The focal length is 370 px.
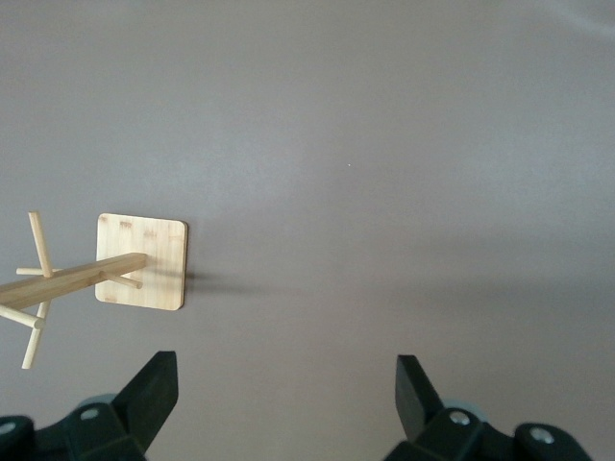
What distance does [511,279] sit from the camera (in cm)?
61.4

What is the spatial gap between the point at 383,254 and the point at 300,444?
373 mm

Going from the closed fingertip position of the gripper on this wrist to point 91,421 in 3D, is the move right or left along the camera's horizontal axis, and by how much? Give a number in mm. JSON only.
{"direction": "left", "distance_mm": 50}

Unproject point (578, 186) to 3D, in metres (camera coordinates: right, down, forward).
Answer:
(0.431, -0.077, 0.595)

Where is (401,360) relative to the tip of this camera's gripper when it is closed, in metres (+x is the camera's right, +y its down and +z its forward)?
(0.045, -0.014, -0.021)

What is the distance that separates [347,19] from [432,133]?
0.231m

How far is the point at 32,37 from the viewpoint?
2.102 ft

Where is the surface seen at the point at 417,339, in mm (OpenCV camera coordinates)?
(183, 179, 634)

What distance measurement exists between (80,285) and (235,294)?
0.244m

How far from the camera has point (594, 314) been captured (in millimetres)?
610

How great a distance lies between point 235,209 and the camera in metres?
0.639

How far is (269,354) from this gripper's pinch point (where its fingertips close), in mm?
517

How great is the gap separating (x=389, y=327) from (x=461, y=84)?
16.46 inches

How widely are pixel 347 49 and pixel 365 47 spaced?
0.030 metres

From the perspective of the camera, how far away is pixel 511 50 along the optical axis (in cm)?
58.4

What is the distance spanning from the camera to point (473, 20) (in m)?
0.585

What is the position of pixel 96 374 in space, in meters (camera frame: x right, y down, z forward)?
(-0.396, 0.259, 0.684)

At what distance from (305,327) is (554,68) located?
58.2cm

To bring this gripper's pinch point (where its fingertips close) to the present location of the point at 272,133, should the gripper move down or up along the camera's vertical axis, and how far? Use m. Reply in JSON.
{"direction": "up", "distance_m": 0.233}

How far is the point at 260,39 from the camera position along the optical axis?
0.612 metres

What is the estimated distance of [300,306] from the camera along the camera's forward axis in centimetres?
64.4

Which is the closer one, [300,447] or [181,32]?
[181,32]

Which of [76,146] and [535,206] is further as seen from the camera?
[76,146]

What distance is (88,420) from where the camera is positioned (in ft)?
0.333
